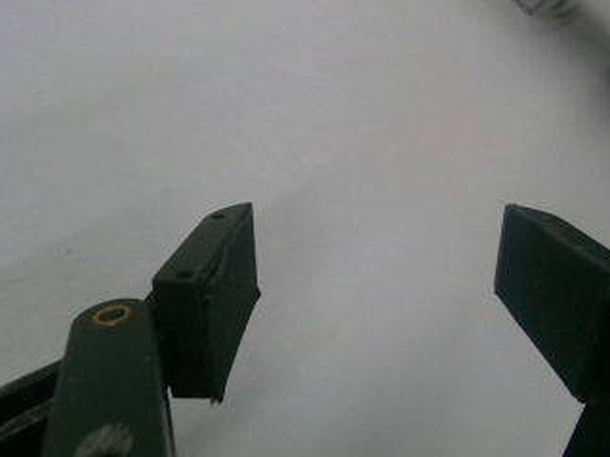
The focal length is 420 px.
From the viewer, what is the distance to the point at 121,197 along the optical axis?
159 millimetres

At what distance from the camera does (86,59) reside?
0.178m

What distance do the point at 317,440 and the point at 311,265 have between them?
0.212 feet

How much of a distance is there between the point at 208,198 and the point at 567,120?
0.251 meters

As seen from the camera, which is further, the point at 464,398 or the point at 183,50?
the point at 183,50

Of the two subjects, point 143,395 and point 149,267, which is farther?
point 149,267

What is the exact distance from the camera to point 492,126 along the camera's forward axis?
24.4cm

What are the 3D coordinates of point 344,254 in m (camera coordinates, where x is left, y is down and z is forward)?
(-0.017, 0.011, 0.177)

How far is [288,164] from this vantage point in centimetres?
18.7

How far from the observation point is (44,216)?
148 millimetres

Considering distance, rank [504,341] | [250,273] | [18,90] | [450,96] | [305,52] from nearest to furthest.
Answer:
[250,273], [18,90], [504,341], [305,52], [450,96]

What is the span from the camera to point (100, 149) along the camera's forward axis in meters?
0.164

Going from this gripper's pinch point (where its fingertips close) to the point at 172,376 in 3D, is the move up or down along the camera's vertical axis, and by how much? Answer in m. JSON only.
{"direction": "down", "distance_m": 0.019}

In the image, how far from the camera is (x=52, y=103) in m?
0.165

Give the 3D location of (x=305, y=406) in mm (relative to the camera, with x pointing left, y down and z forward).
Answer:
(-1, 64, 148)

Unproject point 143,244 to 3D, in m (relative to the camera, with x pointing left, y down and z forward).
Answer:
(0.058, 0.006, 0.154)

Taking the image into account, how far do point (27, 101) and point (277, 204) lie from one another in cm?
10.1

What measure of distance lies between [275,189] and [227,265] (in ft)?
0.327

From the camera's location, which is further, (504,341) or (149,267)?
(504,341)

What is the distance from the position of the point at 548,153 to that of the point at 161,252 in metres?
0.235

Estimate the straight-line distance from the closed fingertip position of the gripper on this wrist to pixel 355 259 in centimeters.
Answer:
6.6

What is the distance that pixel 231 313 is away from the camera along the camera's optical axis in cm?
8.6

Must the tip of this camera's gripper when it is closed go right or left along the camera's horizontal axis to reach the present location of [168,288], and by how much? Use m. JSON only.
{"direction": "left", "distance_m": 0.041}

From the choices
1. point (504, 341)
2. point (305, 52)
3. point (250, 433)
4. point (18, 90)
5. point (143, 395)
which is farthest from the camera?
point (305, 52)

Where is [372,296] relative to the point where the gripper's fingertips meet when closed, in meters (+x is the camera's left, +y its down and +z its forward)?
(-0.011, 0.021, 0.061)

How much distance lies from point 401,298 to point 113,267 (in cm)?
11.3

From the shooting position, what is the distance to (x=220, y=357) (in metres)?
0.079
